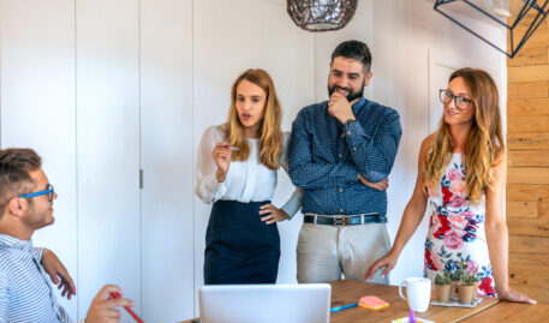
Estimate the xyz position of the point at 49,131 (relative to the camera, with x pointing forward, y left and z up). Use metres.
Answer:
(3.21, 1.18, 0.16)

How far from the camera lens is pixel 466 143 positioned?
2374mm

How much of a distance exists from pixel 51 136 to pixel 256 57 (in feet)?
5.47

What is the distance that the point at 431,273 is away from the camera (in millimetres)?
2464

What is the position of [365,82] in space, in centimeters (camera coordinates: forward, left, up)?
(287, -44, 38)

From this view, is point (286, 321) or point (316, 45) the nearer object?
point (286, 321)

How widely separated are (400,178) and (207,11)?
214 centimetres

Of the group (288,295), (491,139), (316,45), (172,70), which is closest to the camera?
(288,295)

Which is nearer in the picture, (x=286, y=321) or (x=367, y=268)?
(x=286, y=321)

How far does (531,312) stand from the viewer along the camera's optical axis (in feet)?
6.02

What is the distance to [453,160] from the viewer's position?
2366mm

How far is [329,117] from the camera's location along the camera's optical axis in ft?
9.40

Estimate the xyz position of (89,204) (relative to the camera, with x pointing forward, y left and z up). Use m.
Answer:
(3.39, 1.03, -0.24)

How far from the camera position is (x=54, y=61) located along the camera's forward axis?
10.6 ft

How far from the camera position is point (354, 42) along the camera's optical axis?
272cm

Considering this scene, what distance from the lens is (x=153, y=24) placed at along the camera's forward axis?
3.70m

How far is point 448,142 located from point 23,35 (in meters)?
2.18

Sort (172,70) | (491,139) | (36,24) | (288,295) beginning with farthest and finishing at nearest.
(172,70)
(36,24)
(491,139)
(288,295)

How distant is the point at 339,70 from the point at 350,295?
112cm

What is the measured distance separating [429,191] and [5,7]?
88.4 inches

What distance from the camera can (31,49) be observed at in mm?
3144

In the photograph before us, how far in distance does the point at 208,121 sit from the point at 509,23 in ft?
6.86

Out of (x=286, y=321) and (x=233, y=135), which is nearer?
(x=286, y=321)
